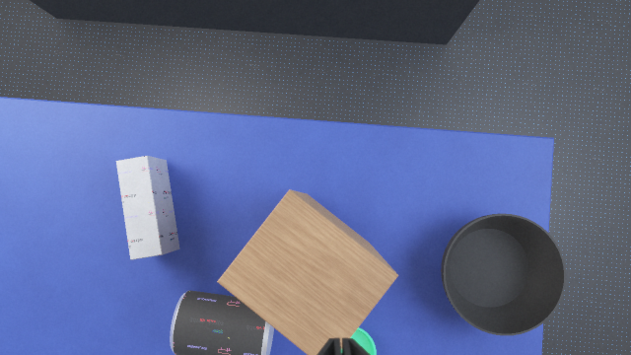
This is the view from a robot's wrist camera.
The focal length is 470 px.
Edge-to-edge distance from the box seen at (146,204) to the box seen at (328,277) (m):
0.110
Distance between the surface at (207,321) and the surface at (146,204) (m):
0.150
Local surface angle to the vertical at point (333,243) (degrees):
90
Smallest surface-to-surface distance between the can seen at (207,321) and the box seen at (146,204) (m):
0.050
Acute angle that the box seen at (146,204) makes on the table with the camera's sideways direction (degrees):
80
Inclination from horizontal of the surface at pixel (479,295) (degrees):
0
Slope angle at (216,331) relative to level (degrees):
8
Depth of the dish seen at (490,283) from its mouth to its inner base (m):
0.052
